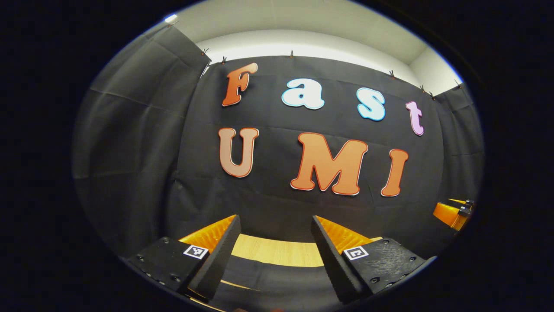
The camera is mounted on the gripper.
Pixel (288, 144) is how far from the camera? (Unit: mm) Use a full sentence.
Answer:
From where the picture was taken, pixel (288, 144) is about 694 millimeters away.
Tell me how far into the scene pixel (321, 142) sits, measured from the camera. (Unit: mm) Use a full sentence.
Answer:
From the viewpoint of this photo, pixel (321, 142) is 669 millimeters away.
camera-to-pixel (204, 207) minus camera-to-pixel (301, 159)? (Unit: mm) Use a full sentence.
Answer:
The depth of pixel (204, 207) minus the depth of pixel (301, 159) comes out to 116 millimeters.
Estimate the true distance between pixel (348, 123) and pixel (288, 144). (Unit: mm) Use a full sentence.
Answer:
In the real scene, pixel (348, 123) and pixel (288, 144) are separated by 359 millimeters, point to point.
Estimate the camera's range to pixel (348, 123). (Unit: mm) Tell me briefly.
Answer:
The z-distance from the camera to pixel (348, 123) is 658 millimeters.
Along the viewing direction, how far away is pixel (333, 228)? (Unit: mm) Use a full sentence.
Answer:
The estimated depth of pixel (333, 228) from the camera is 105 millimeters.
